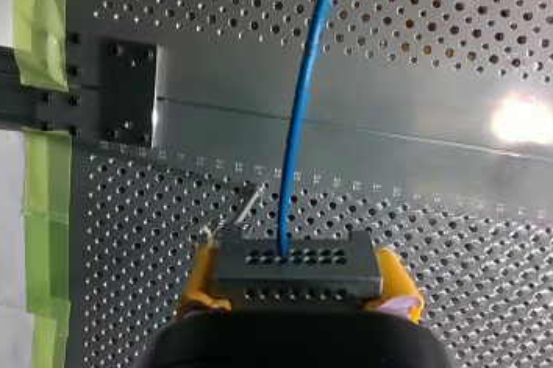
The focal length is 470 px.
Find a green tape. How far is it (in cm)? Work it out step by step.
Pixel: (35, 38)
Opposite edges: (15, 42), (65, 41)
Size in pixels = √((65 − 15)² + (42 − 41)²) = 50 px
Actual size ≈ 4.8 cm
Depth = focal length × actual size / size in pixels = 470 × 4.8 / 50 = 45.1 cm
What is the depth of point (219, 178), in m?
0.479
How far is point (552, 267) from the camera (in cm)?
47.1
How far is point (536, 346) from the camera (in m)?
0.495
